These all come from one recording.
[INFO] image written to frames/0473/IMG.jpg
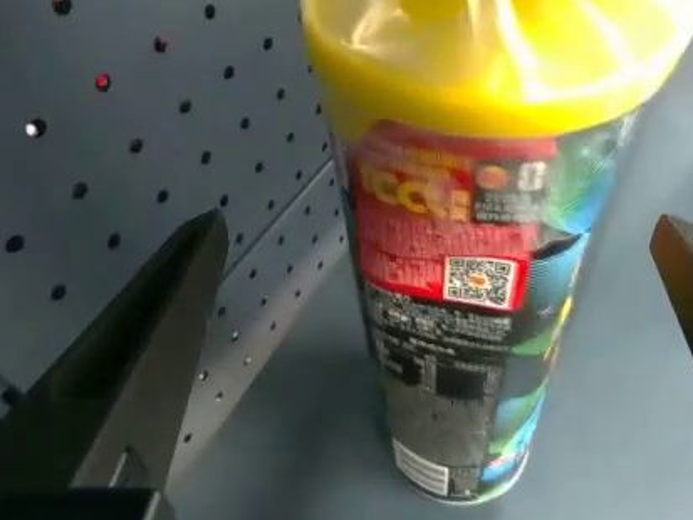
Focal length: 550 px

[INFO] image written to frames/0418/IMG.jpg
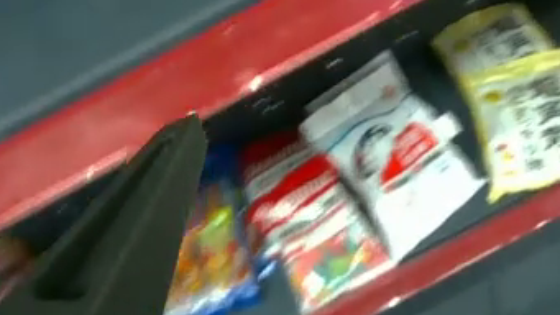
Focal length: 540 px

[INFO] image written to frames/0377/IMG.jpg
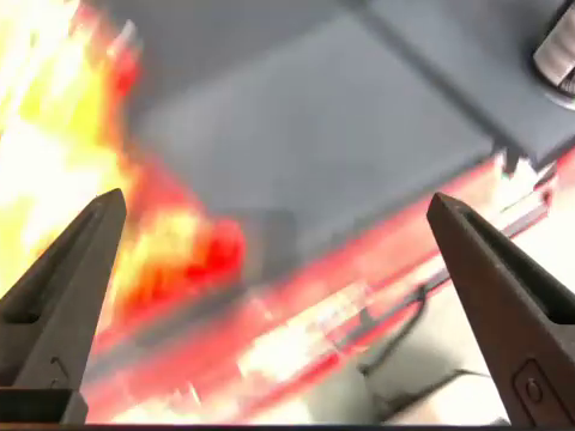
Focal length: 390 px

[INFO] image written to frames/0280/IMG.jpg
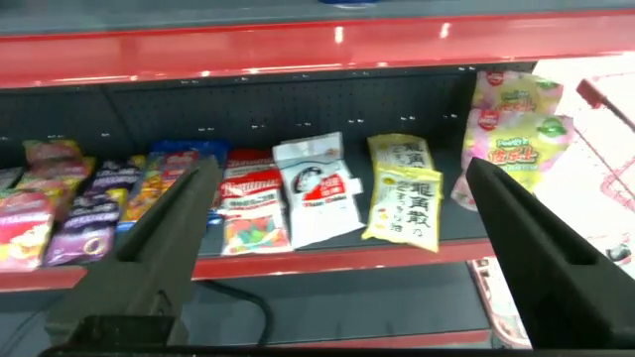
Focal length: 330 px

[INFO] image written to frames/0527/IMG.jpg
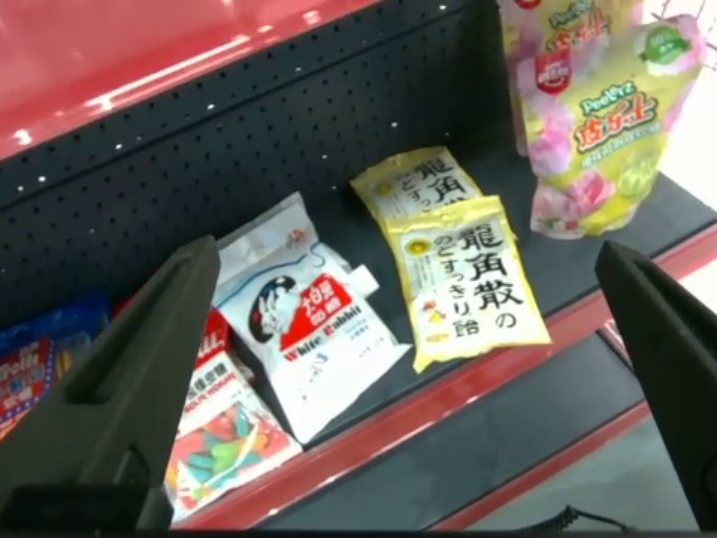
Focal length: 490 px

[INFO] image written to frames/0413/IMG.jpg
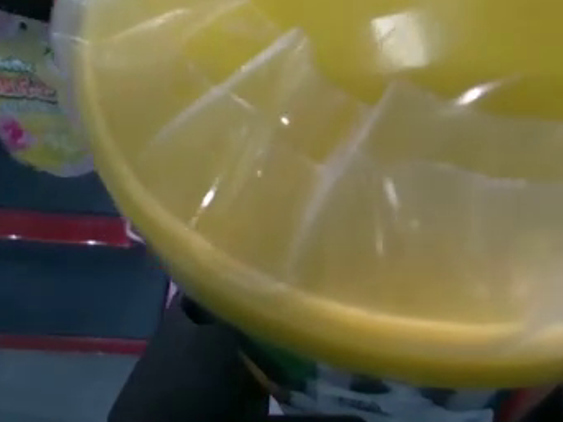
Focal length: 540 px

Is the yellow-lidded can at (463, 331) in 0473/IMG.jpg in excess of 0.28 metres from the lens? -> no
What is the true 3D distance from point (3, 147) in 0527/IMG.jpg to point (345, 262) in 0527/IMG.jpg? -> ~0.43 metres
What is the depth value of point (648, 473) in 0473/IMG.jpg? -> ~0.23 metres
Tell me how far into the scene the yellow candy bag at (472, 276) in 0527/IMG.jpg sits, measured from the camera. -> ~0.51 metres
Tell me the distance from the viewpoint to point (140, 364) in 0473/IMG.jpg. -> ~0.09 metres
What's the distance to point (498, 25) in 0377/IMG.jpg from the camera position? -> ~0.29 metres
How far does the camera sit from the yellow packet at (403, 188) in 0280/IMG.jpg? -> ~0.66 metres
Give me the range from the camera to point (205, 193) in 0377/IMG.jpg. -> ~0.22 metres
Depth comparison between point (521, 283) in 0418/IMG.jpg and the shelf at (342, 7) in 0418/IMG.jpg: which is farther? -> point (521, 283) in 0418/IMG.jpg
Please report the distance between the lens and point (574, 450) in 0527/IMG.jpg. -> ~0.80 metres
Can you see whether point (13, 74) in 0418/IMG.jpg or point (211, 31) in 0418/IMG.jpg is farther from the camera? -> point (13, 74) in 0418/IMG.jpg
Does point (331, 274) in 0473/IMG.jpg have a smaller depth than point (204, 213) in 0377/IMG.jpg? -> no
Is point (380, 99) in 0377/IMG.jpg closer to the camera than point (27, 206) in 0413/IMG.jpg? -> yes
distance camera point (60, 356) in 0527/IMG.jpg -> ~0.53 metres
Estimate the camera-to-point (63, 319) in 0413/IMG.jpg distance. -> ~1.03 metres
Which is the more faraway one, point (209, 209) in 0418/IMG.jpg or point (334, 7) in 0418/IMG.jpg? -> point (209, 209) in 0418/IMG.jpg
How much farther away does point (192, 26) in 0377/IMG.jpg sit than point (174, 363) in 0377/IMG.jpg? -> ~0.09 metres
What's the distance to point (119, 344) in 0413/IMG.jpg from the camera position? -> ~1.03 metres
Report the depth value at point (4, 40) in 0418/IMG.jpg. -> ~0.39 metres
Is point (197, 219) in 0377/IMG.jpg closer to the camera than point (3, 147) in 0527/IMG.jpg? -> no
